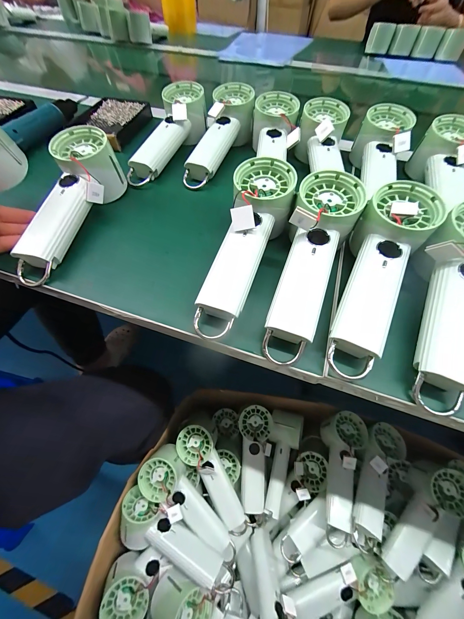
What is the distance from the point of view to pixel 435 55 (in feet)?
2.43

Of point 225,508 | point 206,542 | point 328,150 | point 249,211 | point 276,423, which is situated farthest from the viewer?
point 276,423

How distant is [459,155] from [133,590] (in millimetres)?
736

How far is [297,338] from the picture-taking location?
19.1 cm

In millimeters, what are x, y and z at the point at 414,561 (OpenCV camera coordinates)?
(276, 380, 363)

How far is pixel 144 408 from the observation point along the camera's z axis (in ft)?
1.17

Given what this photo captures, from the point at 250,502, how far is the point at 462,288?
1.493ft

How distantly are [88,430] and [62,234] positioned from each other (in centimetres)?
25.3

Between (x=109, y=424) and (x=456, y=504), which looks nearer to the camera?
(x=109, y=424)

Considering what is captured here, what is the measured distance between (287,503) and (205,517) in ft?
0.55

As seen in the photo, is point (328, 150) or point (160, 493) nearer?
point (328, 150)

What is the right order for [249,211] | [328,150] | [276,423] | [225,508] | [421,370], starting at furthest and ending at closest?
[276,423], [225,508], [328,150], [249,211], [421,370]

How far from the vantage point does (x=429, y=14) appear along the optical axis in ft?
2.44

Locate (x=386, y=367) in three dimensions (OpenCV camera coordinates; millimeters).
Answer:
(130, 49, 204)

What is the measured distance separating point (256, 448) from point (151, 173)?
489mm

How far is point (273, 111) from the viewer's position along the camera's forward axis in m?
0.36

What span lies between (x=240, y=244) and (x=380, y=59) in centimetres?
98.7

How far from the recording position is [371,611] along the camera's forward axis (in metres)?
0.38

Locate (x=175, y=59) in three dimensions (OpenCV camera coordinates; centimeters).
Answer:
(-19.1, -84.4, 81.2)

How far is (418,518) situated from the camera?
379 mm

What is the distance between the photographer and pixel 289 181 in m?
0.25

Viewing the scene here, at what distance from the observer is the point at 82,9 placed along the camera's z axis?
811 mm

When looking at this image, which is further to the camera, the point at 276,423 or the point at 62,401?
the point at 276,423
